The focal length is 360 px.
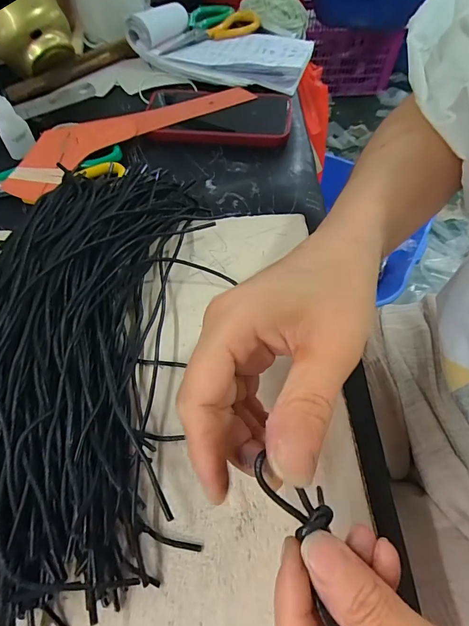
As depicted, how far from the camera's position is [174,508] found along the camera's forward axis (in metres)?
0.20

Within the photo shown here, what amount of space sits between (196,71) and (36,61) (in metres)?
0.19

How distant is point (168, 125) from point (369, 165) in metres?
0.26

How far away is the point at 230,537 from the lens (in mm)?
189

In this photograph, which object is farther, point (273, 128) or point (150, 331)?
point (273, 128)

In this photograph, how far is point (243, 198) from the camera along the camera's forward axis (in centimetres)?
34.7

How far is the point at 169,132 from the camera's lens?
396 mm

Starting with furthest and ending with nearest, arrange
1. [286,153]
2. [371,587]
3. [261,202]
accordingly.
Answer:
[286,153] > [261,202] > [371,587]

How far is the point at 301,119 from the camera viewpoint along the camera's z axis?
1.418 feet

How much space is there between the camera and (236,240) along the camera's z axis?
29.8 centimetres

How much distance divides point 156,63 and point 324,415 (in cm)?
51.4

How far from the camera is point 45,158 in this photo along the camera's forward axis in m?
0.38

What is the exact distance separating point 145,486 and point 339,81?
7.475ft

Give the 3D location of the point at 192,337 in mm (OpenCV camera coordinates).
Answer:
(-29, 17, 249)

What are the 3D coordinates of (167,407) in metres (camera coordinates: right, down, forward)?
(-0.042, 0.060, 0.226)

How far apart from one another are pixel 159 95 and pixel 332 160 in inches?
39.41

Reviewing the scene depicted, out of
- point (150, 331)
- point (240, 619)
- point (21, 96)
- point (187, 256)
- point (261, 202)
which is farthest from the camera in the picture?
point (21, 96)

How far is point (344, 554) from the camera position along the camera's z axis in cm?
13.3

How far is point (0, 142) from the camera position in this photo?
38.5 centimetres

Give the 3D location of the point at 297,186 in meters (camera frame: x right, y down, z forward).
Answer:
(0.063, -0.126, 0.360)

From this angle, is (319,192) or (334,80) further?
(334,80)

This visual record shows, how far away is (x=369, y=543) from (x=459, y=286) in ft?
0.64

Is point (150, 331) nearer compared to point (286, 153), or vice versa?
point (150, 331)
